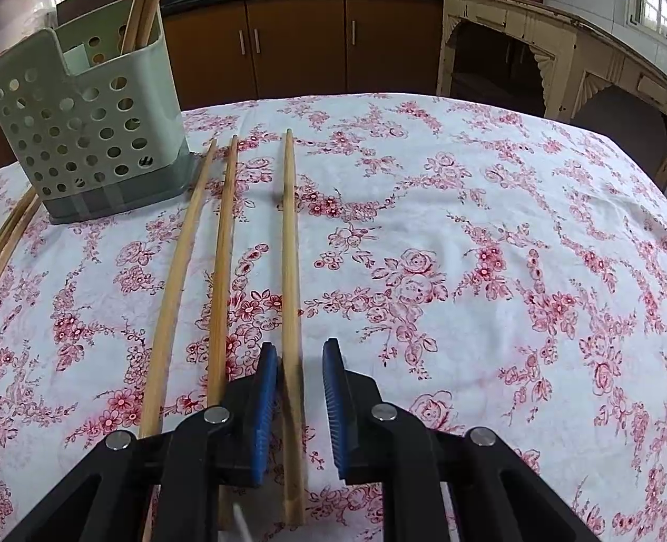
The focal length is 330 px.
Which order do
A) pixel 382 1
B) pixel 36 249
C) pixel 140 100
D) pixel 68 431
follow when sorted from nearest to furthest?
pixel 68 431 → pixel 140 100 → pixel 36 249 → pixel 382 1

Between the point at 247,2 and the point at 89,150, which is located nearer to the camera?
the point at 89,150

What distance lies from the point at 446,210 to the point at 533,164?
0.468ft

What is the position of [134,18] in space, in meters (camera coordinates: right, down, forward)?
(-0.098, -0.132, 0.105)

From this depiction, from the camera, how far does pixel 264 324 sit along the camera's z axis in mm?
139

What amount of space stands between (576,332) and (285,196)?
189 mm

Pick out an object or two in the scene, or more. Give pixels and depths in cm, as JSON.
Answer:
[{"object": "holder", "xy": [83, 117], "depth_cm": 13.4}]

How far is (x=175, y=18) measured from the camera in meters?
0.864

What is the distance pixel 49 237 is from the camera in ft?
0.572

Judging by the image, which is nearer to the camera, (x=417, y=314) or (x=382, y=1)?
(x=417, y=314)

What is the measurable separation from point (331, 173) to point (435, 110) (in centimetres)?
17.4

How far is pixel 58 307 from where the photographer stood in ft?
0.450

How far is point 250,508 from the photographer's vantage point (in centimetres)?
8.9

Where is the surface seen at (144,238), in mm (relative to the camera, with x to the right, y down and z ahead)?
(-115, -20, 174)

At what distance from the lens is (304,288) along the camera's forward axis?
0.502 ft

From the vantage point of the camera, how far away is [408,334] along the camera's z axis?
13.8 cm

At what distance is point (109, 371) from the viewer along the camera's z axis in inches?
4.66

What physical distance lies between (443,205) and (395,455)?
6.61 inches
